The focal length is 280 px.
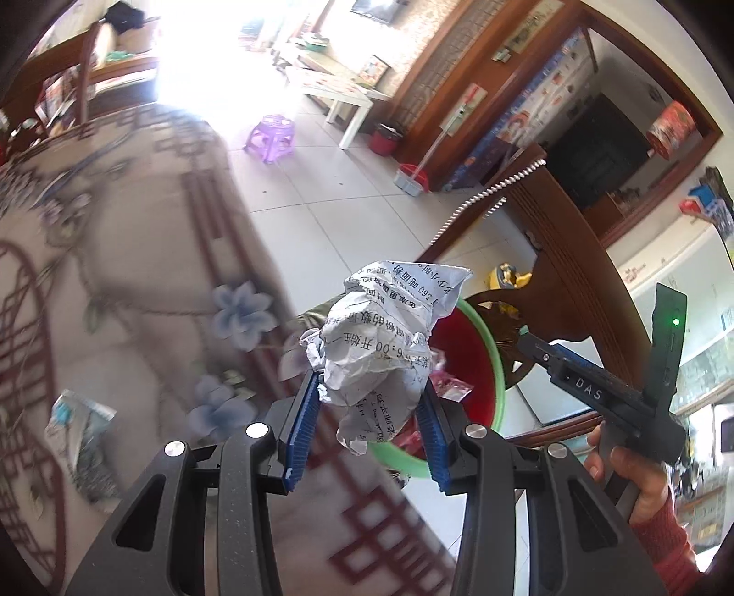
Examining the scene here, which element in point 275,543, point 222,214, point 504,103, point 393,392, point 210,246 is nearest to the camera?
point 393,392

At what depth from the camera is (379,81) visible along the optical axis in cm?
199.8

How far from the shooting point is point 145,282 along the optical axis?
7.68 inches

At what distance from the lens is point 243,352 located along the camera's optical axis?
0.695ft

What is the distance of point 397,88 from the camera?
6.067 ft

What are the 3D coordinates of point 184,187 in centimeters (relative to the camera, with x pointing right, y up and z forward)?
(-21.5, 14.3, 25.9)

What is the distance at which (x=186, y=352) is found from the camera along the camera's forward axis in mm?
190

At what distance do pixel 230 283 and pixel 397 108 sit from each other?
244.0cm

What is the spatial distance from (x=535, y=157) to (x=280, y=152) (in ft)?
5.263

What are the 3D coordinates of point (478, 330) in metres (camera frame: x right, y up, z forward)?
(0.161, -0.032, 0.387)

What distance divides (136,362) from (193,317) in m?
0.065

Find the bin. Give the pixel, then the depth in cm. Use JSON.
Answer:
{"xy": [493, 367], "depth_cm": 36.8}

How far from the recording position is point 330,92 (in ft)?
4.648

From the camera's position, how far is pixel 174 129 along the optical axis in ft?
0.966

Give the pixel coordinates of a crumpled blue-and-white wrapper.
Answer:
(78, 431)

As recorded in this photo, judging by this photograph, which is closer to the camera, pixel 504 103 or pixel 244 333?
pixel 244 333

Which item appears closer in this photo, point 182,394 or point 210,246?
point 182,394

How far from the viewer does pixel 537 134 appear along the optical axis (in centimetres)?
214.8

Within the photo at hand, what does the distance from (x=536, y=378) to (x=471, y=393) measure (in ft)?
4.274
